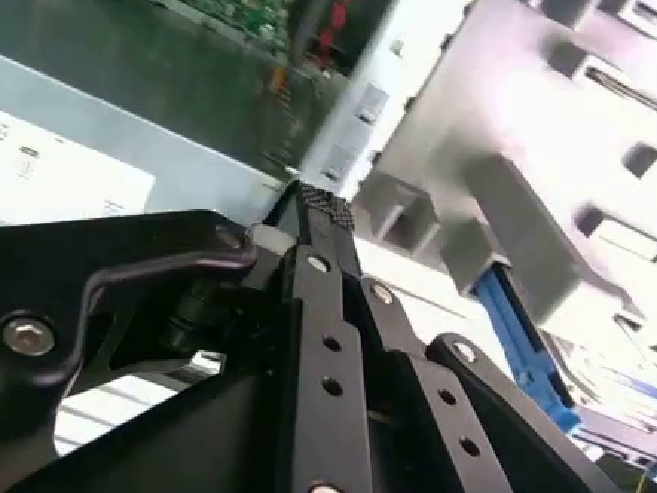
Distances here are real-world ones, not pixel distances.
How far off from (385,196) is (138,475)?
316 mm

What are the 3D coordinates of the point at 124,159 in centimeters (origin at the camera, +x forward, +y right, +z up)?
(20.2, -7.2, 3.1)

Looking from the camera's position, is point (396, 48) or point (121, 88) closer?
point (396, 48)

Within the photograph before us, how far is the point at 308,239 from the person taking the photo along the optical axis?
0.447 ft

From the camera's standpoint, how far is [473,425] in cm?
9.1

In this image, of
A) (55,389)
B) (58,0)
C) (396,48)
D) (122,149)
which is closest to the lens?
(55,389)

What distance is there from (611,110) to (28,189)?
1.062 ft

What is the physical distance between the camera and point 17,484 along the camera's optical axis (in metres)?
0.06

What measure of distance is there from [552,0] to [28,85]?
0.26 meters

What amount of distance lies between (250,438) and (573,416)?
0.790 feet

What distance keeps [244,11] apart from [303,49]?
5.68 inches

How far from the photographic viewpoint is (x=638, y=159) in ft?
1.25

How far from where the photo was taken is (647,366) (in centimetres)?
35.5

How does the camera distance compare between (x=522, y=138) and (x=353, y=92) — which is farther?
(x=522, y=138)

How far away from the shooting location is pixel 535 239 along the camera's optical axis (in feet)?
0.99

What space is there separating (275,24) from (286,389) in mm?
274

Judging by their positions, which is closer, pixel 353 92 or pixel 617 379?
pixel 353 92

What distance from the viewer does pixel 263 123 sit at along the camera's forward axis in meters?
0.25

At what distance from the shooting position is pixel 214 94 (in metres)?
0.25

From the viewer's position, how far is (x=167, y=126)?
0.20 metres

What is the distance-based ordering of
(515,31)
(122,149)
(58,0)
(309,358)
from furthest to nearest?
(515,31)
(58,0)
(122,149)
(309,358)

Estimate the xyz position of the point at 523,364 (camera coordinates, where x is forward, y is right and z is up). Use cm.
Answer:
(31.4, 10.0, -6.1)

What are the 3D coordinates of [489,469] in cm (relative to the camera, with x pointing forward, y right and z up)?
(8.2, 2.2, -3.1)
